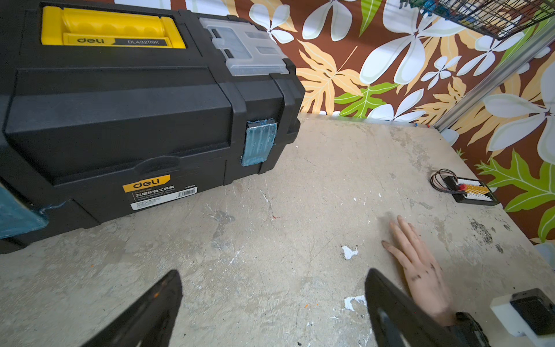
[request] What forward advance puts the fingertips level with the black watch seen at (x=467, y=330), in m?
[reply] approximately 0.078 meters
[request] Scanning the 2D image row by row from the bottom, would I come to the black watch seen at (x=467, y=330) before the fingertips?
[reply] yes
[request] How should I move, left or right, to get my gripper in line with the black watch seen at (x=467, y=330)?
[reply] right
